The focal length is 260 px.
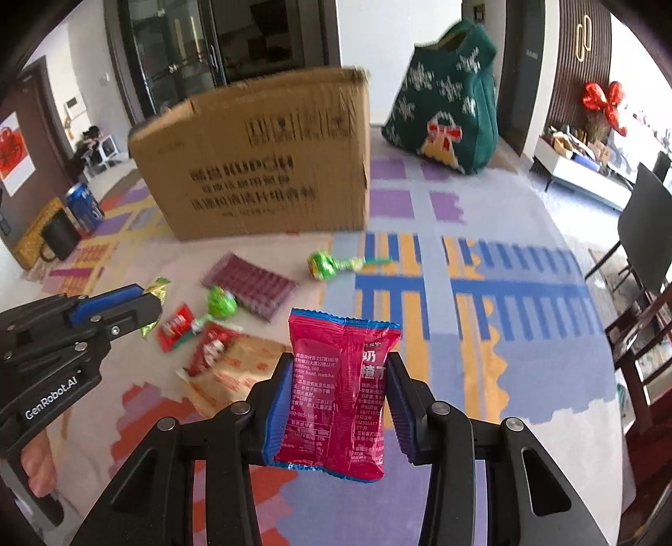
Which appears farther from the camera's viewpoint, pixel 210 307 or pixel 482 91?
pixel 482 91

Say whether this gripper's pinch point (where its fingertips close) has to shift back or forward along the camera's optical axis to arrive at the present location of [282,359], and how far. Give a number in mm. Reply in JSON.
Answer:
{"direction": "back", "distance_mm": 27}

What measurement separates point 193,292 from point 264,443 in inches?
8.36

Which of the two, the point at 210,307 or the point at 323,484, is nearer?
the point at 323,484

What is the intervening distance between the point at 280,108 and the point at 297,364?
172 millimetres

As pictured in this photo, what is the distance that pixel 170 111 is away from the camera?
0.680 feet

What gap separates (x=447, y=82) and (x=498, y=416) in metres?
0.376

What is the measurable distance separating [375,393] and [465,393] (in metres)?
0.100

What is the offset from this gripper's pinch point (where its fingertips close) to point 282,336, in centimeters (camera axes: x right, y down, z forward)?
(-4.6, 0.0, 6.9)

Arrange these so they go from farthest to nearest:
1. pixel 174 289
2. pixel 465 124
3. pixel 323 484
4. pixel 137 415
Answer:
1. pixel 465 124
2. pixel 174 289
3. pixel 137 415
4. pixel 323 484

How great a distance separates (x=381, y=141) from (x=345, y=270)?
29.9 cm

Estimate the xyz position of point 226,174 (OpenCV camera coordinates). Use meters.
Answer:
(-0.101, -0.103, 0.199)

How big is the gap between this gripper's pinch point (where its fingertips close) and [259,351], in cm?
7.3

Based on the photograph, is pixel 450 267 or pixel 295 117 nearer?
pixel 295 117

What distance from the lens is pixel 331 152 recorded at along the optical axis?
0.603 ft

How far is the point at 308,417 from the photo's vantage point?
98 mm

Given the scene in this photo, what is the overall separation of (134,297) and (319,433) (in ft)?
0.400

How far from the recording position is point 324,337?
0.115 m

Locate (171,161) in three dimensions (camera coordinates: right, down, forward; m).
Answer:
(-0.155, -0.118, 0.180)

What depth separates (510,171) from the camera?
0.337 m

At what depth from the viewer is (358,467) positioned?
92 mm

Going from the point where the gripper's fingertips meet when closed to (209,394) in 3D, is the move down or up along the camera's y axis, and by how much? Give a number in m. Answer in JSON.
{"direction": "down", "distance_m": 0.033}

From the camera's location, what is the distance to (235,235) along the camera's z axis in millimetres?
267

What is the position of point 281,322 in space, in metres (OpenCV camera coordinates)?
(-0.047, 0.027, 0.205)

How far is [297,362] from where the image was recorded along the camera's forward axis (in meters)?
0.108

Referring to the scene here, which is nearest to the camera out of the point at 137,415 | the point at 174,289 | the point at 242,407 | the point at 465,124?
the point at 242,407

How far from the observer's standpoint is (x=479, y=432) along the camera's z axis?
6.6 centimetres
